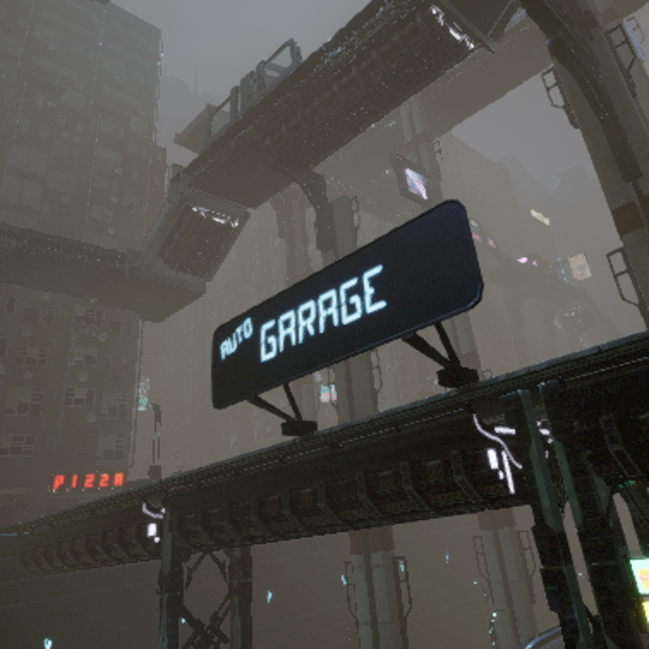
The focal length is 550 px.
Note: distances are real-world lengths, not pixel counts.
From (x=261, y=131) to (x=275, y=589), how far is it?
27.2 m

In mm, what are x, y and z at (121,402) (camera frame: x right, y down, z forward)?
(-15237, 5423, 45291)

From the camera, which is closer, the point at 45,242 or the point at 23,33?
the point at 45,242

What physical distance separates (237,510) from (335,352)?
7.57 m

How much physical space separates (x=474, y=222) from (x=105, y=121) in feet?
140

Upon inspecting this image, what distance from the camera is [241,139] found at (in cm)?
2930

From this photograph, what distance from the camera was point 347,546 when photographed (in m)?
41.3

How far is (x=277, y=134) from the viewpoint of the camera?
91.3ft

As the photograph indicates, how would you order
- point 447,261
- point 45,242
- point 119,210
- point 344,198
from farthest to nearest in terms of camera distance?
point 119,210 → point 45,242 → point 344,198 → point 447,261

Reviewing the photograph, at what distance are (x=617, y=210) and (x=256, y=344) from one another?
1432 centimetres

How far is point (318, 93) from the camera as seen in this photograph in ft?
84.1

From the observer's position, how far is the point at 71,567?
2506cm

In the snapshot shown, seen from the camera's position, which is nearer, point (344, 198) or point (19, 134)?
point (344, 198)

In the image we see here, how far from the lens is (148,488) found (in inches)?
767

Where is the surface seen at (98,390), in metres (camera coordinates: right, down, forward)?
(-15.99, 4.25, 42.74)

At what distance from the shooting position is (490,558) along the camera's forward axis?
108ft

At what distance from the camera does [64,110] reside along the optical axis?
1911 inches

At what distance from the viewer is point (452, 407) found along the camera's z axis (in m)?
12.2

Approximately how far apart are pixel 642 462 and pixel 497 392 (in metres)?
2.88

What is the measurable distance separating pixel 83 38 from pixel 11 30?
21.6 ft

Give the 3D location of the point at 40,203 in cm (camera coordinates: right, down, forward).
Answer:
(-2158, -970, 4344)

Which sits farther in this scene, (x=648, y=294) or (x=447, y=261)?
(x=648, y=294)

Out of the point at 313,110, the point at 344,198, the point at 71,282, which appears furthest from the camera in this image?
the point at 71,282
